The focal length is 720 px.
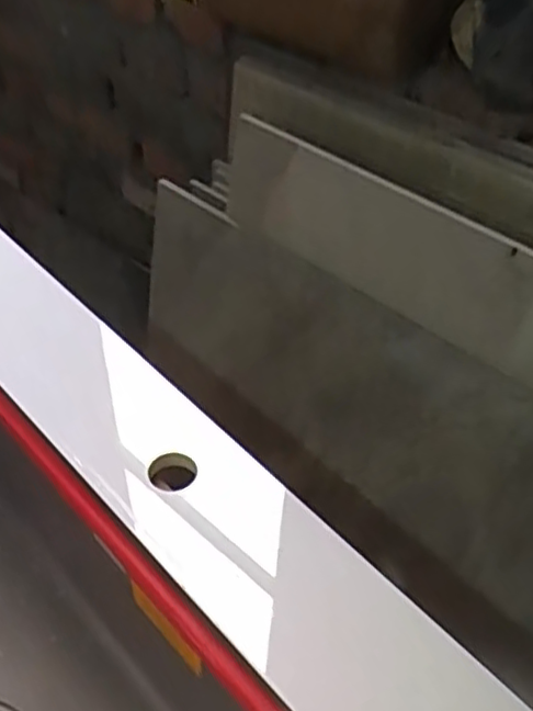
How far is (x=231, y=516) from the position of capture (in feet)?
7.004

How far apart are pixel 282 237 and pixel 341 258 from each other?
0.078m

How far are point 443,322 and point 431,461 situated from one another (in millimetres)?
147

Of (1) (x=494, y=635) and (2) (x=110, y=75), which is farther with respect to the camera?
(2) (x=110, y=75)

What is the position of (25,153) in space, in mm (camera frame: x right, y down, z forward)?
(-502, -398, 1569)

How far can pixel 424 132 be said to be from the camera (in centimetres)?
77.6

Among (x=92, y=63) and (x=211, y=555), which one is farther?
(x=211, y=555)

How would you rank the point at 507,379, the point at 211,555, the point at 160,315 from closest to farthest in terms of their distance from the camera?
1. the point at 507,379
2. the point at 160,315
3. the point at 211,555

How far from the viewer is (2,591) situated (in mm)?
660

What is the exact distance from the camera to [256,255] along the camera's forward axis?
2.791 feet

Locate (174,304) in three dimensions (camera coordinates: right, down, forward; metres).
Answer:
(-0.124, -0.059, 0.984)

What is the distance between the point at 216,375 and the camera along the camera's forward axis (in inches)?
39.10

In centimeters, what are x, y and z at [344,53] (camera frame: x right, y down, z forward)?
(7.1, -28.4, 81.4)

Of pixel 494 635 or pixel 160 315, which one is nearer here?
pixel 494 635

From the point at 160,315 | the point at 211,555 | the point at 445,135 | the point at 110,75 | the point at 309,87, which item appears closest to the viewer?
the point at 445,135

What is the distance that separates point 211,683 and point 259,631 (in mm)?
1447

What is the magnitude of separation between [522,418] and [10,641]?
51.7 centimetres

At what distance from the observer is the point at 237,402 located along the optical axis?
3.190 feet

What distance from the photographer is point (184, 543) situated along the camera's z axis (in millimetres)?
2175

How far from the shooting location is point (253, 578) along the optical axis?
6.916 ft

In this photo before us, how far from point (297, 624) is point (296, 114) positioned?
5.174 feet

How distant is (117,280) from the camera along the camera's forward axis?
1234mm

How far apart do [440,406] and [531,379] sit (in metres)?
0.095
